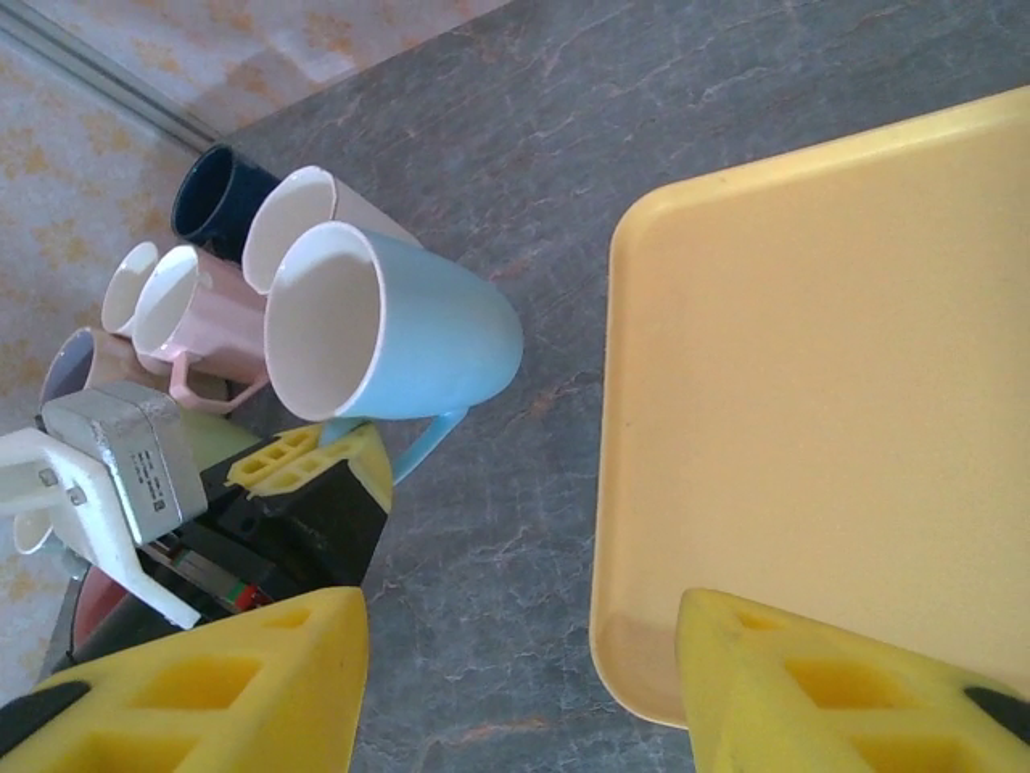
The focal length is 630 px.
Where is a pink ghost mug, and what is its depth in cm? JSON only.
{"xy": [198, 318], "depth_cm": 42.1}
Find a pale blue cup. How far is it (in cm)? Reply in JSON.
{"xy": [380, 330], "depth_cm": 23.6}
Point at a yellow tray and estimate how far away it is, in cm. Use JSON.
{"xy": [816, 438], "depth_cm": 27.7}
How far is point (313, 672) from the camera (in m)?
0.071
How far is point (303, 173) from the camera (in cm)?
38.1
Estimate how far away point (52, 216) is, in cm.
67.1
